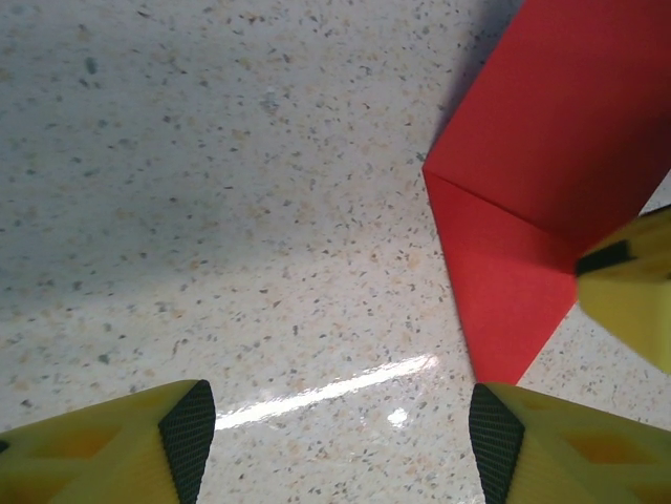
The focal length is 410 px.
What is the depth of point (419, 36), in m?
0.187
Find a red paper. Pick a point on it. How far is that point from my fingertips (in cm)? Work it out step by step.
Where the fingertips would meet: at (341, 401), depth ≈ 9.3 cm
Red paper: at (550, 156), depth ≈ 18.3 cm
Ahead = object depth - fingertip depth = 18.3 - 9.3 = 9.0 cm
Right of the fingertips ≈ 9.6 cm
Down from the fingertips ≈ -7.7 cm
Straight-line distance = √(ahead² + right² + down²) = √(9.0² + 9.6² + (-7.7)²) = 15.2 cm
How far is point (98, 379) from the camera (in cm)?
14.9
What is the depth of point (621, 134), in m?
0.175
